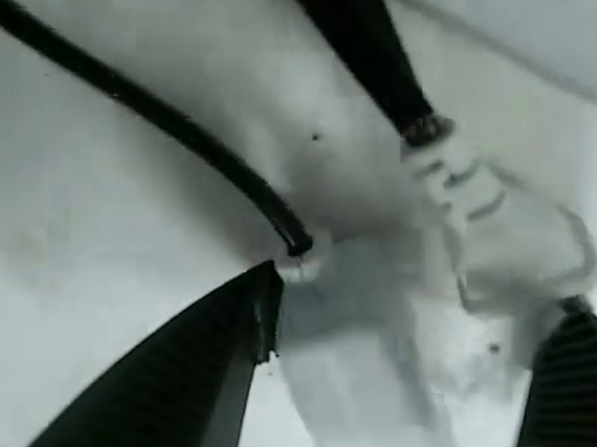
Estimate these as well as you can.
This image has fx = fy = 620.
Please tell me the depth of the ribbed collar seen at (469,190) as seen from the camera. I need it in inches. Somewhere near 3.7 in.
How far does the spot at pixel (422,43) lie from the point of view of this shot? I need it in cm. 9.1 cm.
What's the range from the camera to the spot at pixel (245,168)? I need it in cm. It's 10.5 cm away.
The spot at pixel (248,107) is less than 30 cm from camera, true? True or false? true
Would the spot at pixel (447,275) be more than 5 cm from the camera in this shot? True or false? true
